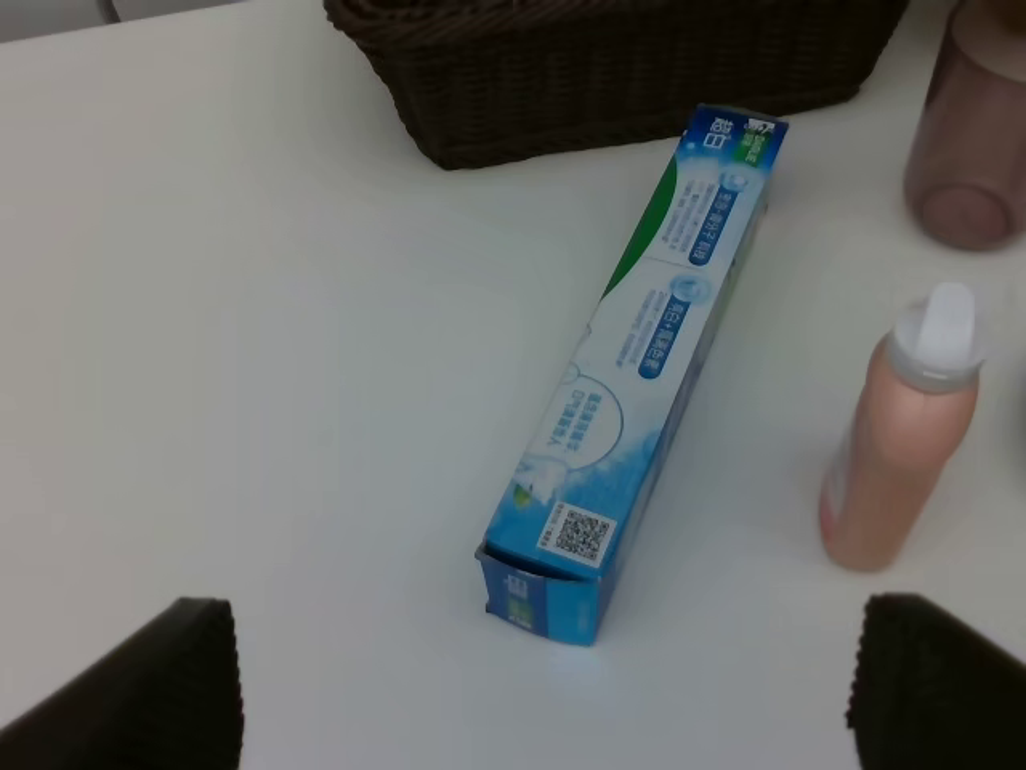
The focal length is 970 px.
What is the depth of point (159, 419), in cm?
41.8
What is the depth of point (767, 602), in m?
0.359
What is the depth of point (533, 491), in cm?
32.3
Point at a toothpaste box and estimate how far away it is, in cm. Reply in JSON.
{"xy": [553, 549], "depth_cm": 31.1}
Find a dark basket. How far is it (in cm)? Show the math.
Position in the image: (497, 81)
Opposite edges: (387, 84), (860, 84)
Size in the image = 860 - 387 = 473 px
True size: about 23.8 cm
Depth = focal length * true size / size in the image = 970 * 23.8 / 473 = 48.8 cm
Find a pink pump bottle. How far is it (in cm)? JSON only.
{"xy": [917, 405], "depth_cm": 29.2}
